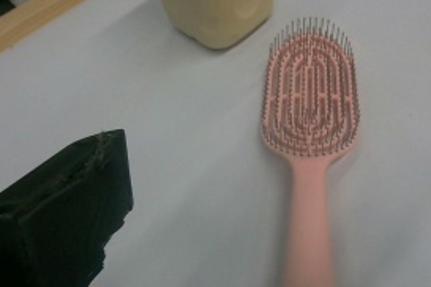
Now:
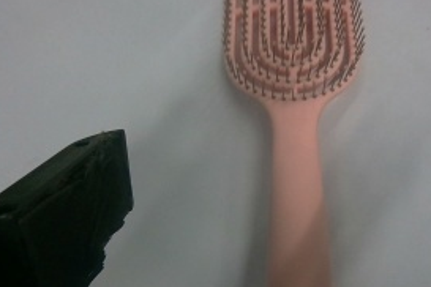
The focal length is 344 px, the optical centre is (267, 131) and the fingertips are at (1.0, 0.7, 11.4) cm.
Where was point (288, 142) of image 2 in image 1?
[303, 184]
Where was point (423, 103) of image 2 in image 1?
[409, 166]
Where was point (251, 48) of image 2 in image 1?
[280, 122]
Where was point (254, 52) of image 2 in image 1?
[282, 125]
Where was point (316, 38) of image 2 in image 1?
[327, 117]
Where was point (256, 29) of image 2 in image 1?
[284, 110]
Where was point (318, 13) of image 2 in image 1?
[328, 101]
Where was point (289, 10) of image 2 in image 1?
[308, 98]
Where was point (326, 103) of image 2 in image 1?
[332, 159]
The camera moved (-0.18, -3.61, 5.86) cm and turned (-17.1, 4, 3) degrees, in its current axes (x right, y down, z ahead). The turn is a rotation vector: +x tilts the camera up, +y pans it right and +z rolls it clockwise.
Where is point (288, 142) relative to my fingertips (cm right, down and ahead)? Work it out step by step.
Same point in image 1: (303, 184)
Lens distortion: small
Without the rotation = (303, 184) rotated by (17.1, -4, -3) degrees = (279, 79)
Shift in y = 79 − 142 = -63 px
Pixels from centre = 79 − 131 = -52 px
Depth = (focal length × move down − pixels from centre × move ahead) ÷ shift = (344 × (-3.61) − (-52) × 5.86) ÷ (-63) = (-1241.84 − (-304.72)) ÷ (-63) = -937.12 ÷ (-63) = 14.9 cm
Right of the camera = (x − centre x) × depth ÷ focal length = (288 − 267) × 14.9 ÷ 344 = 0.9 cm
Down from the camera = (y − centre y) × depth ÷ focal length = (142 − 131) × 14.9 ÷ 344 = 0.5 cm
From the fingertips = (right, down, depth) − fingertips = (0.9, 0.5, 14.9) − (1.0, 0.7, 11.4) = (-0.1, -0.2, 3.5) cm
If I closed now, would that point be between the fingertips? no
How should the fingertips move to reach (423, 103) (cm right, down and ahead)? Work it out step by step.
Same point in image 1: (409, 166)
Lens distortion: small
Without the rotation = (409, 166) rotated by (17.1, -4, -3) degrees = (383, 56)
Shift in y = 56 − 103 = -47 px
Pixels from centre = 56 − 131 = -75 px
Depth = (focal length × move down − pixels from centre × move ahead) ÷ shift = (344 × (-3.61) − (-75) × 5.86) ÷ (-47) = (-1241.84 − (-439.5)) ÷ (-47) = -802.34 ÷ (-47) = 17.1 cm
Right of the camera = (x − centre x) × depth ÷ focal length = (423 − 267) × 17.1 ÷ 344 = 7.8 cm
Down from the camera = (y − centre y) × depth ÷ focal length = (103 − 131) × 17.1 ÷ 344 = -1.4 cm
From the fingertips = (right, down, depth) − fingertips = (7.8, -1.4, 17.1) − (1.0, 0.7, 11.4) = (6.8, -2.1, 5.7) cm
If I closed now, would that point be between the fingertips? no
